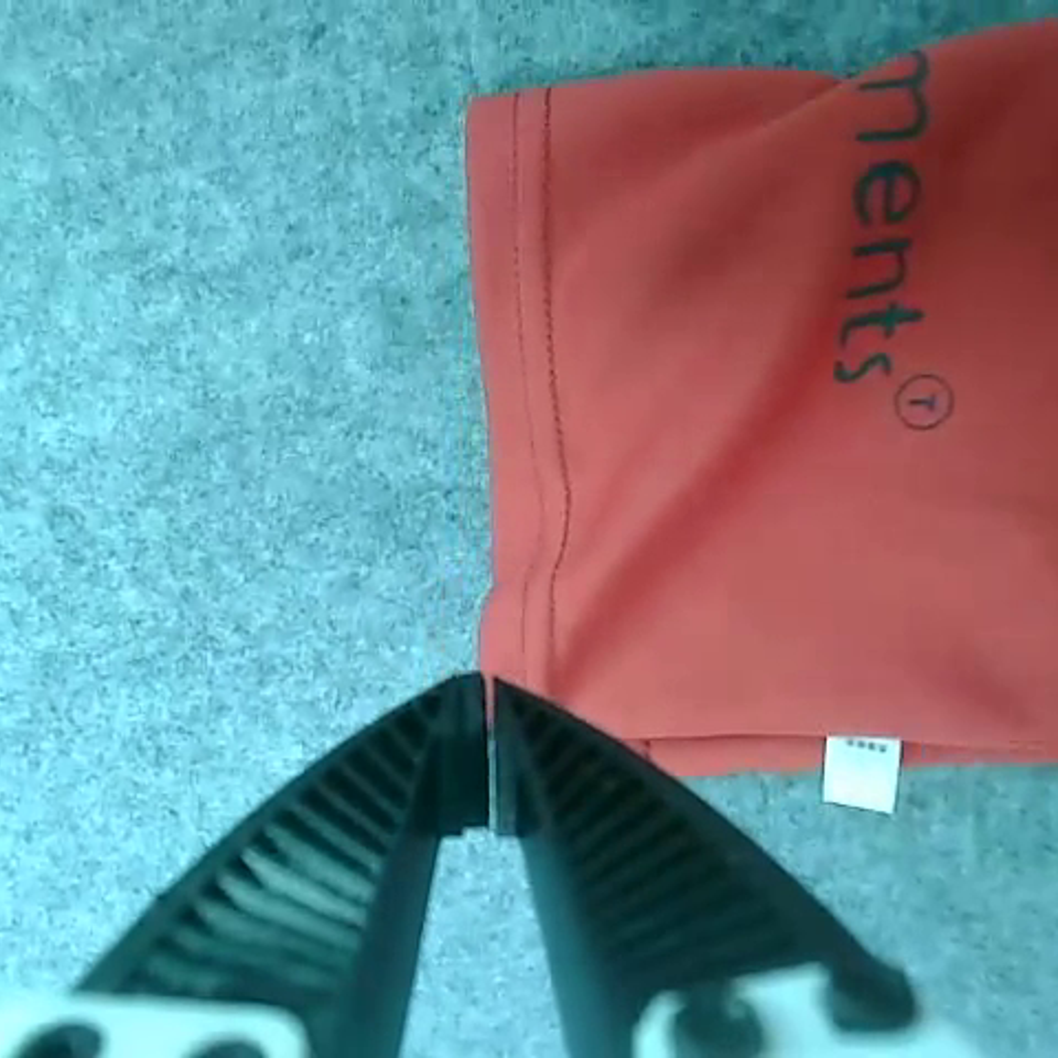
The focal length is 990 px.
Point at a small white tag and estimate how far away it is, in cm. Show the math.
Location: (862, 765)
Opposite edges: (825, 770), (898, 776)
Span in the image = sqrt((898 - 825)**2 + (776 - 770)**2) = 73 px
Actual span ~ 1.6 cm
Depth = focal length * actual span / span in the image = 990 * 1.6 / 73 = 21.7 cm
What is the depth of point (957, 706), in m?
0.195
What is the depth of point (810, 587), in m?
0.198
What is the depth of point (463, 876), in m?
0.255
